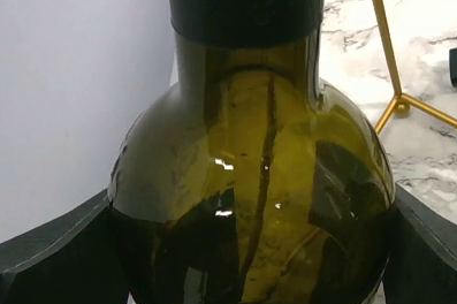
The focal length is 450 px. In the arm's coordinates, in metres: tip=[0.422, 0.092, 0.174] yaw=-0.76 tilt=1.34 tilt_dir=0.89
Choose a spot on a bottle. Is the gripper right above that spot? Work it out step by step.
Bottle: pixel (250, 185)
Going straight down, the gripper lands at: (258, 190)
Gap right in the picture ≈ 0.020 m
Gap up in the picture ≈ -0.018 m
Picture right, in the arm's axes = (cos(yaw), sin(yaw)) = (cos(-0.76), sin(-0.76)) = (0.725, -0.689)
Picture up, in the arm's axes = (-sin(yaw), cos(yaw)) = (0.689, 0.725)
Move = gap right × picture right + gap up × picture up = 0.020 × (0.725, -0.689) + (-0.018) × (0.689, 0.725) = (0.002, -0.027) m
Target = tip + move = (0.422, 0.092) + (0.002, -0.027) = (0.424, 0.065) m
Distance to move = √(0.002² + (-0.027)²) = 0.027 m
Lined up (within 0.02 m)? 0.027 ≥ 0.02, so no
